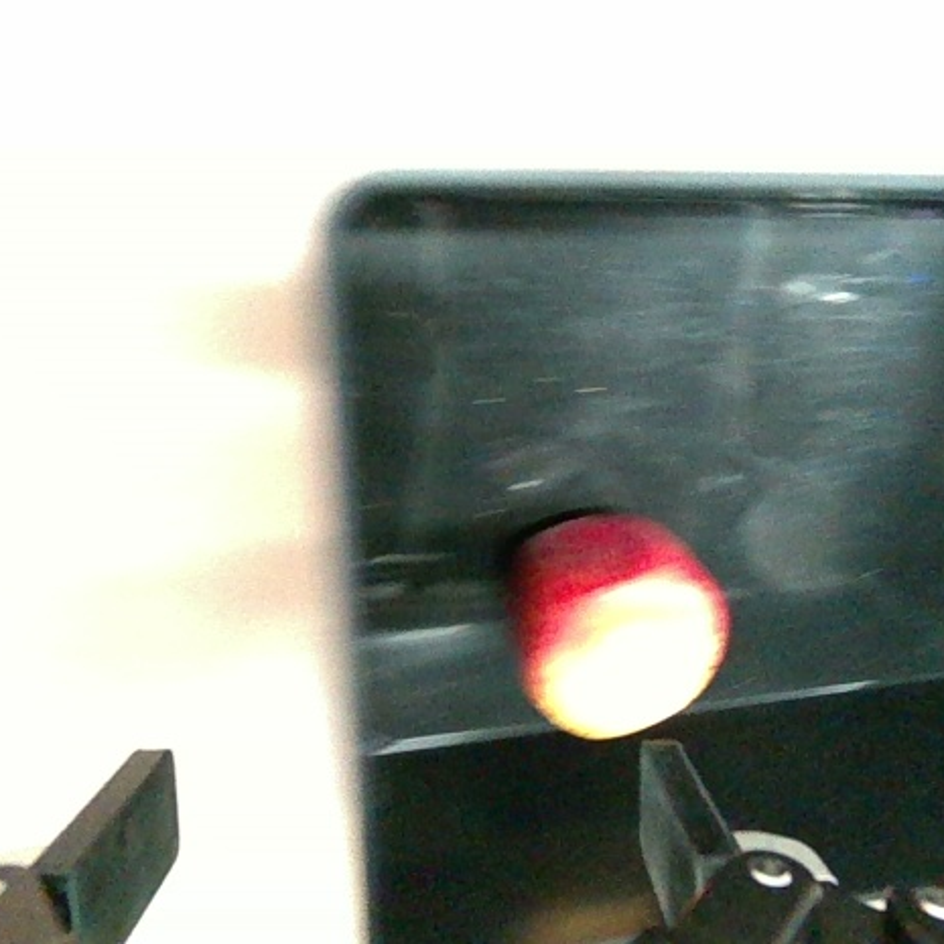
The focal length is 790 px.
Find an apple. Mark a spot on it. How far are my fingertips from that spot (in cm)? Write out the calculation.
Where the fingertips would meet: at (413, 763), depth ≈ 16.4 cm
Apple: at (622, 626), depth ≈ 25.6 cm
Ahead = object depth - fingertip depth = 25.6 - 16.4 = 9.2 cm
Right of the fingertips ≈ 6.2 cm
Down from the fingertips ≈ -1.0 cm
Straight-line distance = √(ahead² + right² + down²) = √(9.2² + 6.2² + (-1.0)²) = 11.1 cm
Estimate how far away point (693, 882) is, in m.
0.116
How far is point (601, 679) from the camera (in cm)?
26.0
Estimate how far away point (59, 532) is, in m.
0.274
